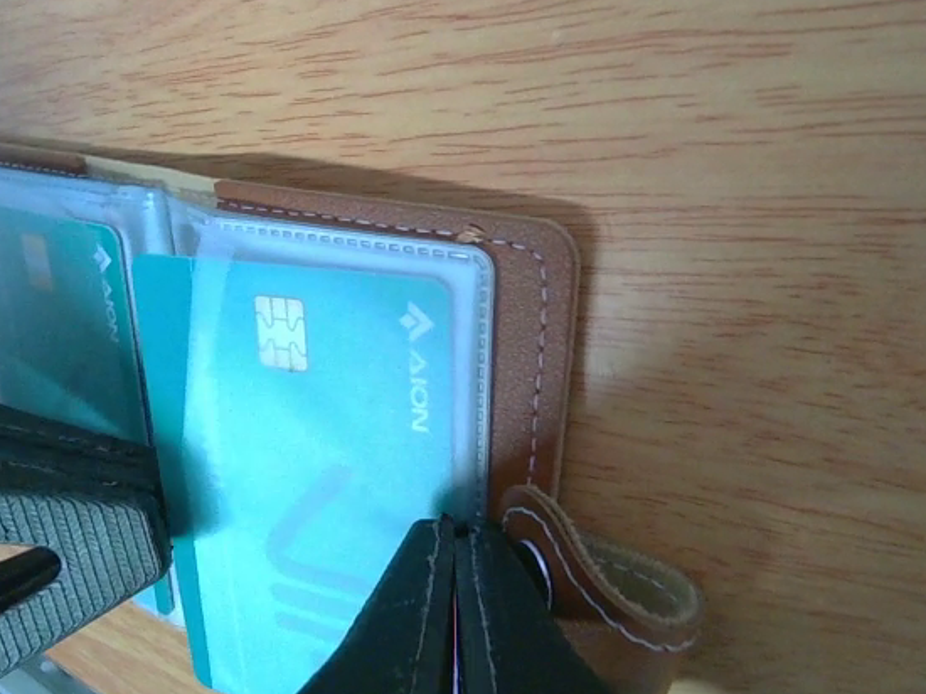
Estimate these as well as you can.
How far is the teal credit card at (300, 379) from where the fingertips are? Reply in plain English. Roughly 3.4 centimetres.
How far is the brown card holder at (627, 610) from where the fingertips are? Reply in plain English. Roughly 2.7 centimetres.
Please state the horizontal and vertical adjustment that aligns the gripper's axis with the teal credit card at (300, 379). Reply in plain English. Go 2.3 centimetres to the left and 2.2 centimetres up.
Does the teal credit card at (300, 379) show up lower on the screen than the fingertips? No.
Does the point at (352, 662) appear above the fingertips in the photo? No.
